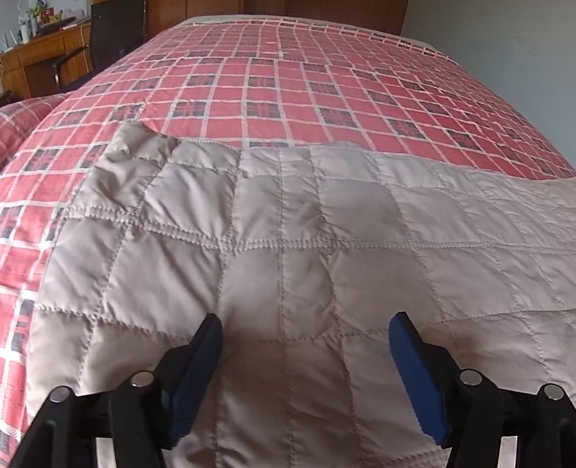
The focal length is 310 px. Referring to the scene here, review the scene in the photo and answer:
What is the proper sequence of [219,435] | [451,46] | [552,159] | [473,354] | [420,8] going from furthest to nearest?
[420,8]
[451,46]
[552,159]
[473,354]
[219,435]

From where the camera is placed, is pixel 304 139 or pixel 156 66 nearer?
pixel 304 139

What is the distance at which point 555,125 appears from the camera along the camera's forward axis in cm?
84.3

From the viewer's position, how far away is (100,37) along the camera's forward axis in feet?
5.01

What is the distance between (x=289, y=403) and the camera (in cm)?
10.4

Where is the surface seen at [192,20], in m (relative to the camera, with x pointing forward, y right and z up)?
(0.902, -0.364, 0.784)

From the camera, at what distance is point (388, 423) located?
98 mm

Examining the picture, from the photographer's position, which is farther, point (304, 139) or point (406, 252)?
point (304, 139)

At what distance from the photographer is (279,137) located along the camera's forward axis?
0.33 meters

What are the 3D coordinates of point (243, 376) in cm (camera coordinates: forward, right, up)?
(11.0, -1.8, -5.5)

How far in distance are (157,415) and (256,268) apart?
0.09 m

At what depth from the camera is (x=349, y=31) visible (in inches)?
32.29

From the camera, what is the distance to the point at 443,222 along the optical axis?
190mm

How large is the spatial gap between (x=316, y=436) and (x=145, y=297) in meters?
0.09

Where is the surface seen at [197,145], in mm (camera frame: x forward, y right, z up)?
(218, -69, 66)

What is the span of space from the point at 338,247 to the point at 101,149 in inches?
11.68

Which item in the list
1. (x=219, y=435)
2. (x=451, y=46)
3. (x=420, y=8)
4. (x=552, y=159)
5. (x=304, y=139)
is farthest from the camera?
(x=420, y=8)

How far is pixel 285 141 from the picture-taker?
12.84 inches

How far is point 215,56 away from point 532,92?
1.32 meters

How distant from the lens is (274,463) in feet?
0.28

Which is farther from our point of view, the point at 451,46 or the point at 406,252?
the point at 451,46

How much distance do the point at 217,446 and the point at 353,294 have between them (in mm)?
92

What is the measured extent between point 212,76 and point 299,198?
372 millimetres
